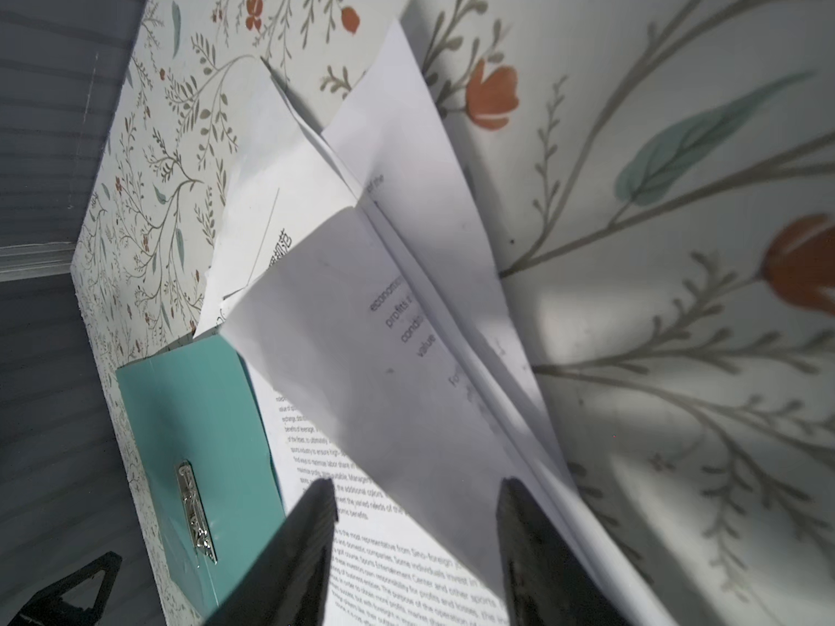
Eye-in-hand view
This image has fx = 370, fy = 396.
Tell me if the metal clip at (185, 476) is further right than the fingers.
no
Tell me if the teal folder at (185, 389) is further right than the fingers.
no
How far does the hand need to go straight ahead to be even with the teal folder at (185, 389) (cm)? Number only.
19.4
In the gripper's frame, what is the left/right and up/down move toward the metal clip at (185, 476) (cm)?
left 23.2, down 24.1
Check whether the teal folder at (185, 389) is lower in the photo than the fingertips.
no
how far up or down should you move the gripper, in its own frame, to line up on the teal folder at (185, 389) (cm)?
down 13.3
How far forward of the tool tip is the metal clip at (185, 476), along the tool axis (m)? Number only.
0.196
